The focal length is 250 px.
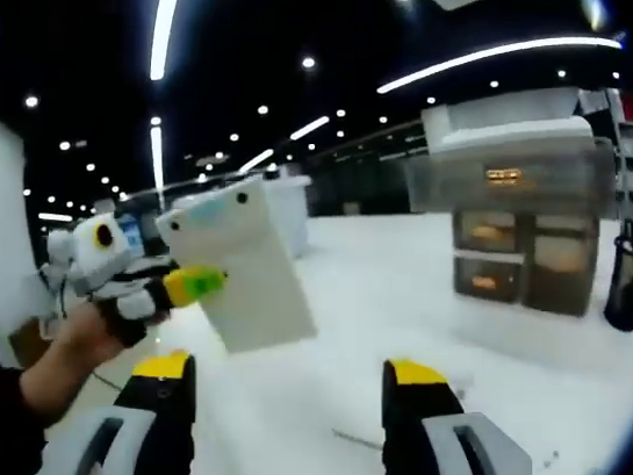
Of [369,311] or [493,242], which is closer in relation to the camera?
[493,242]

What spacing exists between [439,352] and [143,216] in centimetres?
672.8

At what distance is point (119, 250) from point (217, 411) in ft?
0.64

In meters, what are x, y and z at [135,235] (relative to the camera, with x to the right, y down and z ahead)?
(-4.627, -0.102, 5.076)

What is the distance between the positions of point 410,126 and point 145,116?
17.274 ft

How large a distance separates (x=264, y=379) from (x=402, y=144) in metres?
5.83

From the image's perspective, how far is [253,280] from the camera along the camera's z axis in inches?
7.60

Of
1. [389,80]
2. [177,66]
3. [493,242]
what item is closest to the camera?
[493,242]

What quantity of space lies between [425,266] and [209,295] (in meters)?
0.45

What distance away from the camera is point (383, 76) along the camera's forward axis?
3.29 m

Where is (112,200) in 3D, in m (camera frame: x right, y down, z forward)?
(-5.225, -1.034, 4.677)

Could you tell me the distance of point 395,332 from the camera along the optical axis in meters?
0.29

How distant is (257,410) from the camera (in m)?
0.19

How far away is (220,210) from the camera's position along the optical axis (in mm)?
172

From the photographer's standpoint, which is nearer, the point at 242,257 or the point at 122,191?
the point at 242,257

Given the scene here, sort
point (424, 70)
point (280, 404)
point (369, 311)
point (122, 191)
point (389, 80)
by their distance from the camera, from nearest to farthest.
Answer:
point (280, 404)
point (369, 311)
point (424, 70)
point (389, 80)
point (122, 191)

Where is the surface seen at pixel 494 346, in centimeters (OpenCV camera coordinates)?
(20.2, 11.7, 20.1)

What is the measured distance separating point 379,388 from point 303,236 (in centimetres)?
60.9

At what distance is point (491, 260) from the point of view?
26.8cm

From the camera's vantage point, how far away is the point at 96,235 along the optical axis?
0.17 meters

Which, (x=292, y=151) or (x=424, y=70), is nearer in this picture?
(x=424, y=70)

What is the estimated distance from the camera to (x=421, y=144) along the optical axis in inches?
193.47

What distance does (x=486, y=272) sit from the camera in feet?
0.91
